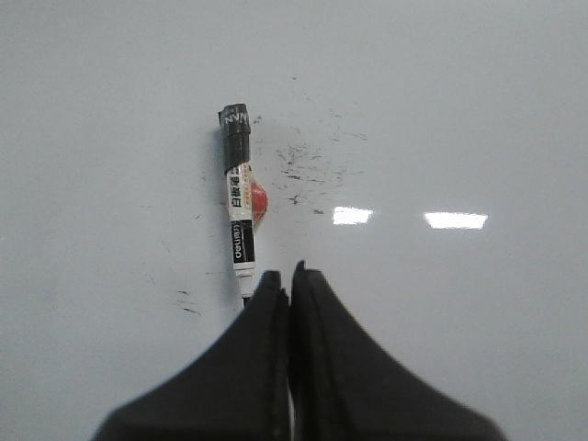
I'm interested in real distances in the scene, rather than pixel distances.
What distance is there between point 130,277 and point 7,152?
0.131 metres

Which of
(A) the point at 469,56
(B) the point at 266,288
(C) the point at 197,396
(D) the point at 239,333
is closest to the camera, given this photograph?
(C) the point at 197,396

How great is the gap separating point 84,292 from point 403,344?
8.93 inches

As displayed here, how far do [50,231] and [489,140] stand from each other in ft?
1.060

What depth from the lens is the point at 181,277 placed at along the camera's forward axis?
0.322 m

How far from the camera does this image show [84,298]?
1.059 ft

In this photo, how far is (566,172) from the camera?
1.055ft

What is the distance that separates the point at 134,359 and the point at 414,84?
281 mm

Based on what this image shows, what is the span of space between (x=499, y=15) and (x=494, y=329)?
22.7 cm

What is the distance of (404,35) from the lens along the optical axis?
1.104ft

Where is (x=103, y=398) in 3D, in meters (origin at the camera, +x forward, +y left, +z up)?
(0.315, 0.133, -0.138)

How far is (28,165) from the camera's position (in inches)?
13.14

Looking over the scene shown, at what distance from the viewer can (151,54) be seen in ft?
1.115

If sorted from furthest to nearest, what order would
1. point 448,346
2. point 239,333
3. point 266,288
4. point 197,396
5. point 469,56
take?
point 469,56 > point 448,346 > point 266,288 > point 239,333 > point 197,396

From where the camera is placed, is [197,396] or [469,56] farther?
[469,56]

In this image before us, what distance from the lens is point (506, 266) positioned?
1.032 ft

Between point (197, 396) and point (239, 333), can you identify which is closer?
point (197, 396)

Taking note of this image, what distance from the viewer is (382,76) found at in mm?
334

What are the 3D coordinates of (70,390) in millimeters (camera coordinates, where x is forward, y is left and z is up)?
(317, 157, -133)

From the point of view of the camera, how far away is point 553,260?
0.314m

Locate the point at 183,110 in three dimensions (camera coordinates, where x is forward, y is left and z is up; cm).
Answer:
(33.5, 8.3, 6.6)

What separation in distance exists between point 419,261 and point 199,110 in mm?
193
